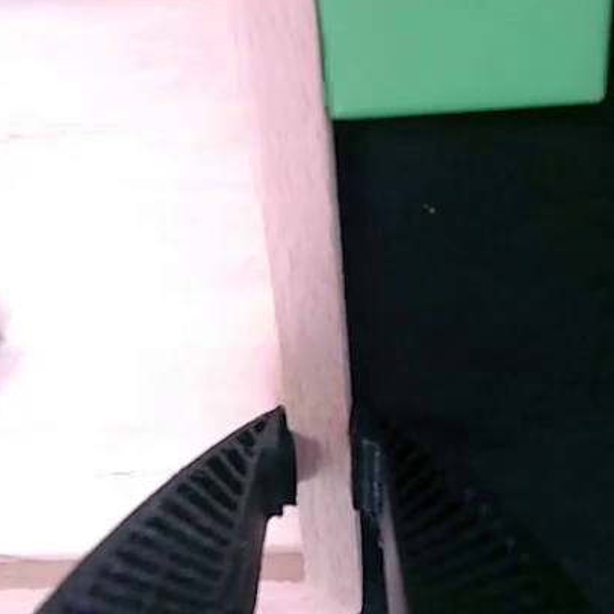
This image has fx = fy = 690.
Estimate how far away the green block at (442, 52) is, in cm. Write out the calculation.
Physical size ≈ 4.1 cm
Opposite edges: (322, 52), (608, 52)
Size in the image = 608 - 322 = 286 px
Depth = focal length * physical size / size in the image = 690 * 4.1 / 286 = 9.9 cm
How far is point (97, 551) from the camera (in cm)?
9.3
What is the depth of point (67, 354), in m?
0.134
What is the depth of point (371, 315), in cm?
12.3
